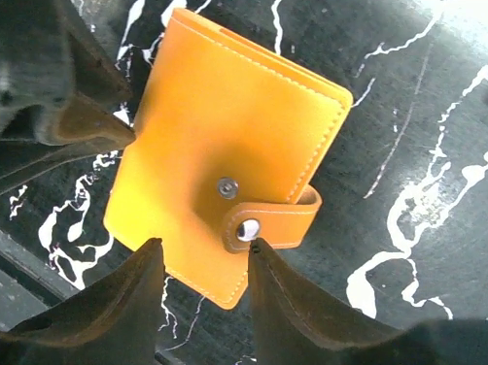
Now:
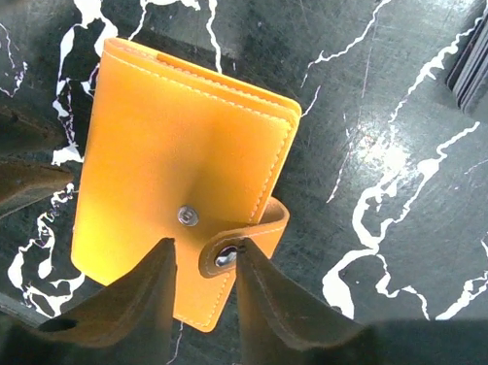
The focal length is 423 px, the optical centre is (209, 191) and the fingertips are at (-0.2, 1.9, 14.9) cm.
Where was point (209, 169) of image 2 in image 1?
[255, 144]
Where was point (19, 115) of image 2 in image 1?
[103, 61]
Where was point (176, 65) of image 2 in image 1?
[238, 39]
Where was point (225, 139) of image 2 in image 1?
[273, 116]
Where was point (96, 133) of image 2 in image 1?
[150, 99]
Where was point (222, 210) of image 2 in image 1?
[261, 186]
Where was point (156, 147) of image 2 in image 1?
[206, 116]
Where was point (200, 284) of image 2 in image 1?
[223, 260]
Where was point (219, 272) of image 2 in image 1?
[244, 248]
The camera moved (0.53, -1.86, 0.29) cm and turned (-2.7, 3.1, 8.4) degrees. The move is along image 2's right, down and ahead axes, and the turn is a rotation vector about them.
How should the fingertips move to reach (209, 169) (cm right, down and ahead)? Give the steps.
In image 1: (255, 144)
Lens distortion: small
Without the rotation = (255, 144) rotated by (2.7, -3.1, -8.4) degrees = (223, 119)
Disparity in y = 119 − 169 = -50 px
Pixels from centre = 119 − 191 = -72 px
Depth = (focal length × move down − pixels from centre × move ahead) / disparity = (423 × (-1.86) − (-72) × 0.29) / (-50) = (-786.78 − (-20.88)) / (-50) = -765.9 / (-50) = 15.3 cm
Right of the camera = (x − centre x) × depth / focal length = (209 − 209) × 15.3 / 423 = 0.0 cm
Down from the camera = (y − centre y) × depth / focal length = (169 − 191) × 15.3 / 423 = -0.8 cm
Offset = (right, down, depth) − fingertips = (0.0, -0.8, 15.3) − (-0.2, 1.9, 14.9) = (0.2, -2.7, 0.4) cm
Between the fingers? no
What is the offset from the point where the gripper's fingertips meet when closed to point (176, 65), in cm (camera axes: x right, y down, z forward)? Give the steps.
In image 1: (238, 39)
Lens distortion: small
Without the rotation = (238, 39) rotated by (2.7, -3.1, -8.4) degrees = (191, 15)
Disparity in y = 15 − 65 = -50 px
Pixels from centre = 15 − 191 = -176 px
Depth = (focal length × move down − pixels from centre × move ahead) / disparity = (423 × (-1.86) − (-176) × 0.29) / (-50) = (-786.78 − (-51.04)) / (-50) = -735.74 / (-50) = 14.7 cm
Right of the camera = (x − centre x) × depth / focal length = (176 − 209) × 14.7 / 423 = -1.1 cm
Down from the camera = (y − centre y) × depth / focal length = (65 − 191) × 14.7 / 423 = -4.4 cm
Offset = (right, down, depth) − fingertips = (-1.1, -4.4, 14.7) − (-0.2, 1.9, 14.9) = (-0.9, -6.3, -0.2) cm
Between the fingers? no
